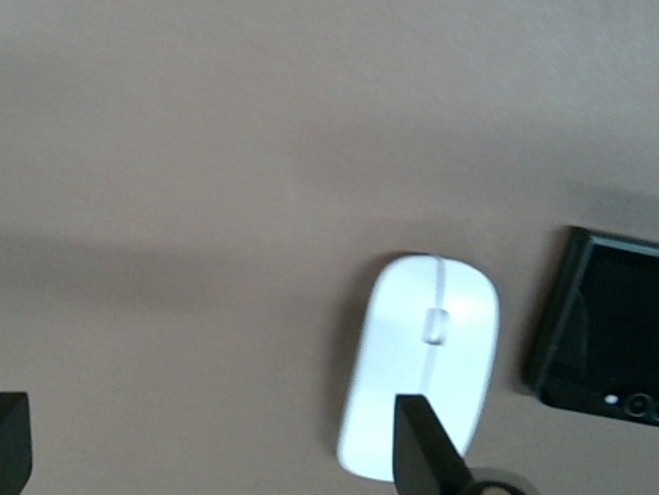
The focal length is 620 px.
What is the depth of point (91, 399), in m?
0.29
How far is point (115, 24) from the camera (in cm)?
25.0
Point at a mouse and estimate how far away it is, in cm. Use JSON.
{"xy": [422, 361], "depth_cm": 26.7}
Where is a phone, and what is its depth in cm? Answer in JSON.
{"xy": [632, 321], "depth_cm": 27.7}
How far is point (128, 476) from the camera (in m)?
0.30
